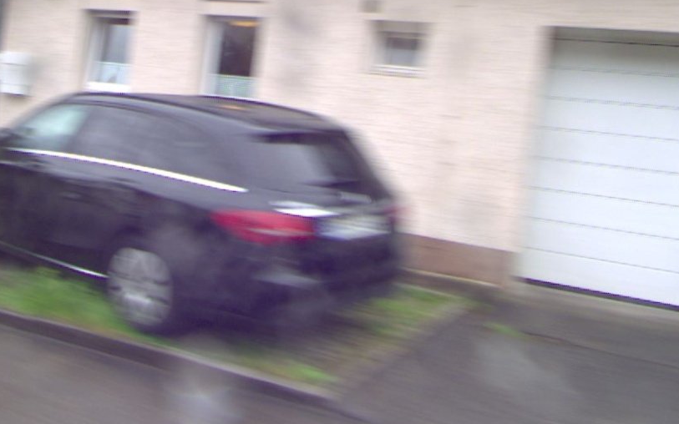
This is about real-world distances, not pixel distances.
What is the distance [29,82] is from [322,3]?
12.2ft

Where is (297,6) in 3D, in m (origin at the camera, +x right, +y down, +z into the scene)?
(-0.42, -1.95, 8.03)

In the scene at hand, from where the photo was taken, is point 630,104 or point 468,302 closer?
point 468,302

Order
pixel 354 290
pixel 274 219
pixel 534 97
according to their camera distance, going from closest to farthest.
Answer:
1. pixel 274 219
2. pixel 354 290
3. pixel 534 97

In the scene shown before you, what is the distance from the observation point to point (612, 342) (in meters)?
6.32

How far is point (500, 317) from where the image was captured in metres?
6.93

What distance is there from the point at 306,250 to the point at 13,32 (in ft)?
20.6

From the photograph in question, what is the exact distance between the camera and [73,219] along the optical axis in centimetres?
537

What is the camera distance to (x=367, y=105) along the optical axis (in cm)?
782

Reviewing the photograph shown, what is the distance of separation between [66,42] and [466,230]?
493cm

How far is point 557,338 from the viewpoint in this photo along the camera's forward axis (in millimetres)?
6397

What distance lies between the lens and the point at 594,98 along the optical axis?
25.0ft

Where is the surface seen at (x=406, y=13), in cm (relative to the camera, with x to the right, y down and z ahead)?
(60, -176, 766)

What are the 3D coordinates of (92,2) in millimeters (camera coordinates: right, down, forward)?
(-2791, -2276, 8927)

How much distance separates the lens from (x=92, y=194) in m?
5.26

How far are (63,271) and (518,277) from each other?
157 inches

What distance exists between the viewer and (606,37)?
24.3 ft

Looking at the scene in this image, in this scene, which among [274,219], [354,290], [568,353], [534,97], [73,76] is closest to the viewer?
[274,219]

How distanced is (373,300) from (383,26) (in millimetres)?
3478

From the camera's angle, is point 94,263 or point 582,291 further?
point 582,291

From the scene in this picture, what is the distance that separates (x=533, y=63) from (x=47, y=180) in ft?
13.8

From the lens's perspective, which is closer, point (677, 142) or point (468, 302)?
point (468, 302)

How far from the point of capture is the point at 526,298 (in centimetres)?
745
